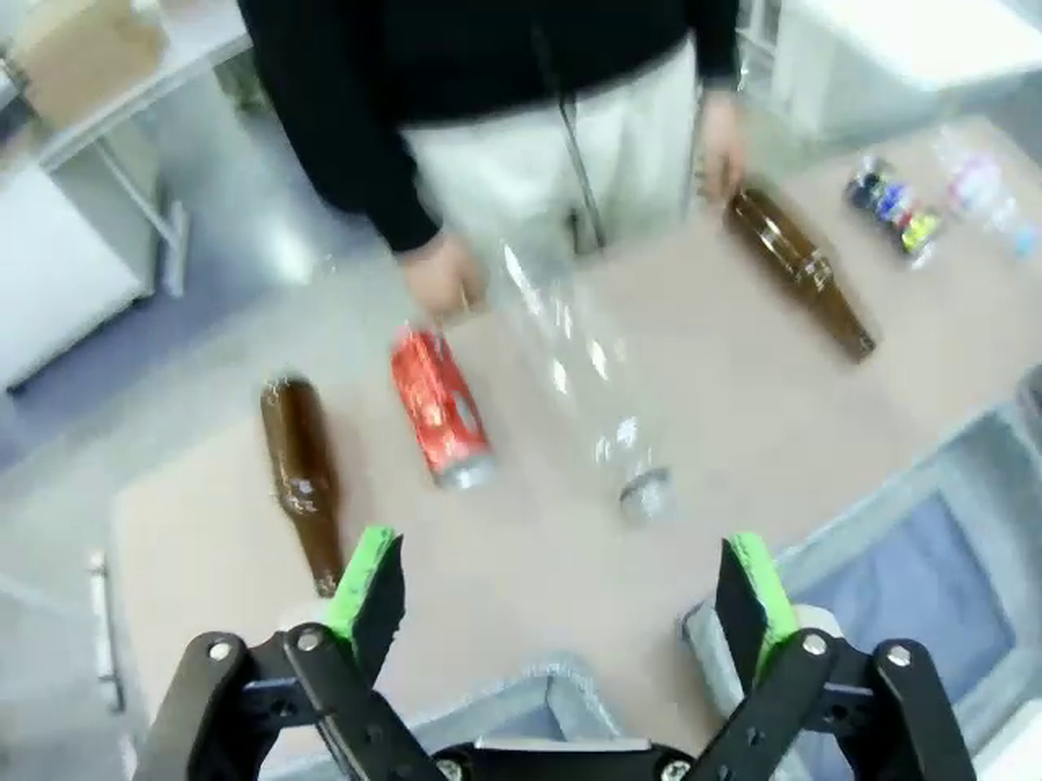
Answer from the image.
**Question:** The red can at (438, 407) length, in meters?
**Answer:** 0.145 m.

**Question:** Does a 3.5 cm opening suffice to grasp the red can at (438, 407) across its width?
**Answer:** No.

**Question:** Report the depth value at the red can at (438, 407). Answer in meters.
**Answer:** 0.456 m.

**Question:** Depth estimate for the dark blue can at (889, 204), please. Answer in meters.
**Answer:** 0.495 m.

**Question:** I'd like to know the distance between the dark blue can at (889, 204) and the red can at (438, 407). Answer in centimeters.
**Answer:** 48.5 cm.

